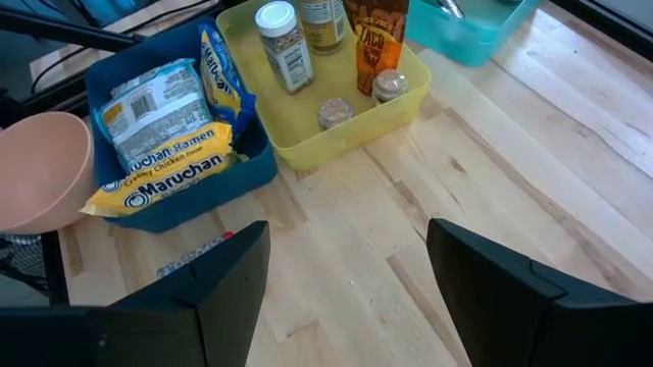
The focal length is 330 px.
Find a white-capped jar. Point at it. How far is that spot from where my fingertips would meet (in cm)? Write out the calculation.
Where the fingertips would meet: pixel (357, 236), depth ≈ 10.9 cm
White-capped jar: pixel (282, 36), depth ≈ 36.8 cm
Forward = object depth − fingertip depth = 36.8 − 10.9 = 25.9 cm
Right of the fingertips ≈ -5.8 cm
Down from the fingertips ≈ -17.9 cm
Straight-line distance = √(forward² + right² + down²) = √(25.9² + (-5.8)² + (-17.9)²) = 32.0 cm
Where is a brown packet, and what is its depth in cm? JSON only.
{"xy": [378, 15], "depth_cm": 34.7}
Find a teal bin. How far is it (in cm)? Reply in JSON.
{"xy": [467, 39], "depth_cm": 39.7}
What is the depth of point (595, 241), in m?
0.317
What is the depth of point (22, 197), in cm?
39.3
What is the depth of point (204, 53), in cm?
39.1
